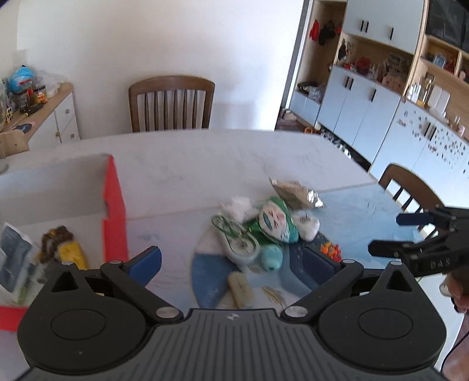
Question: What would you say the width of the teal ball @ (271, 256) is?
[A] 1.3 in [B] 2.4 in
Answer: A

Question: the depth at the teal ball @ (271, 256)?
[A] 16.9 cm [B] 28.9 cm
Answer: B

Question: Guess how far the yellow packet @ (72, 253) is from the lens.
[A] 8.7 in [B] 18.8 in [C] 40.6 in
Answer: A

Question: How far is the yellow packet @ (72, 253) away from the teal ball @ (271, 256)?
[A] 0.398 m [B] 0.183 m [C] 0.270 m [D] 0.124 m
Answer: C

